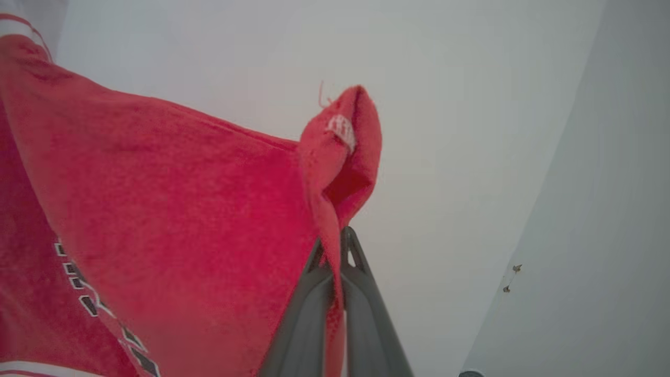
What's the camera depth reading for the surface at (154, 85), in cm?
31.1 centimeters
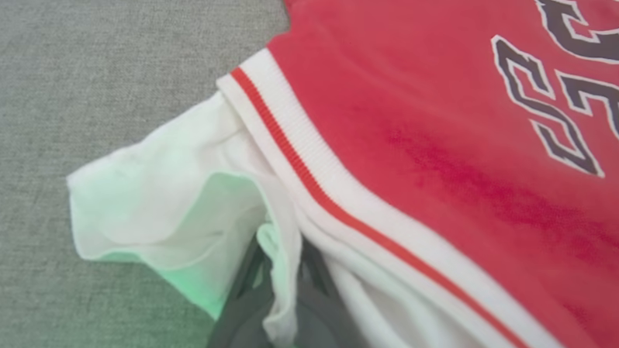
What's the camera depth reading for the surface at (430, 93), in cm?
13.2 centimeters
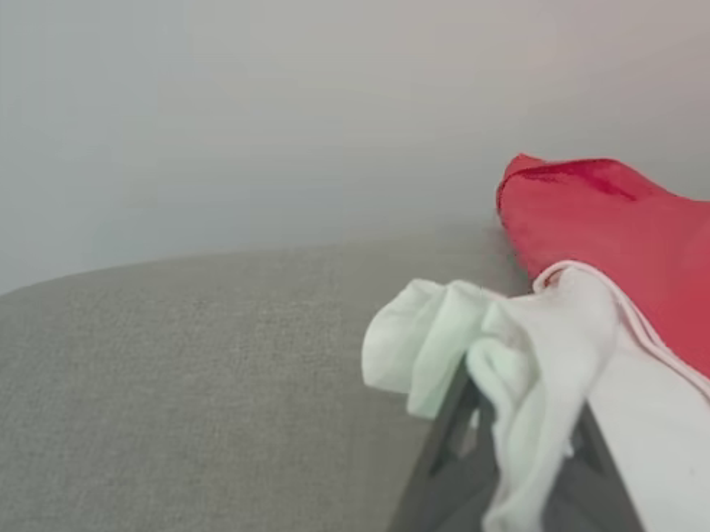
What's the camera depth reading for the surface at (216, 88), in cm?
52.5 centimeters
